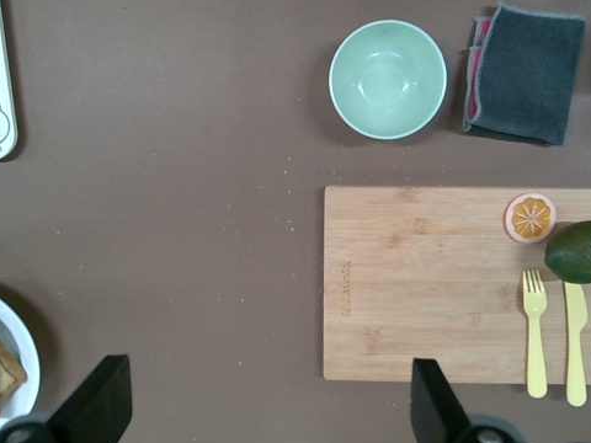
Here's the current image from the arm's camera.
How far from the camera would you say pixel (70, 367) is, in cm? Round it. 63 centimetres
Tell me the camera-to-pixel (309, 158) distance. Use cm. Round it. 56 centimetres
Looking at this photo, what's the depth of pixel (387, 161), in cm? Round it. 55 centimetres
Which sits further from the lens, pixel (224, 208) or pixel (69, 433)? pixel (224, 208)
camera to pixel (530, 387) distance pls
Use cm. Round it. 57 centimetres
